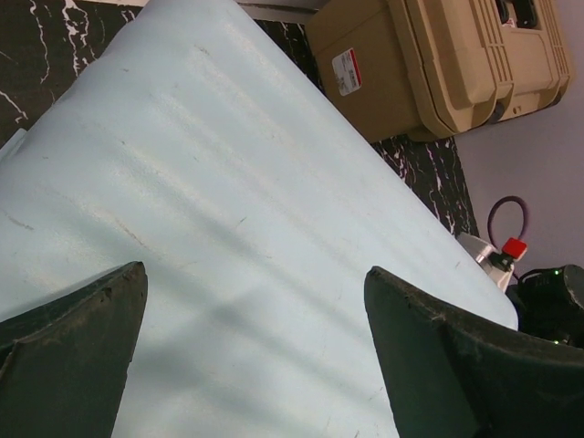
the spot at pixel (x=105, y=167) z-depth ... 14.8 centimeters
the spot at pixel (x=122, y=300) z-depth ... 11.9 centimeters
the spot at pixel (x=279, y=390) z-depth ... 18.4 centimeters
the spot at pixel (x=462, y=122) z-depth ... 48.5 centimeters
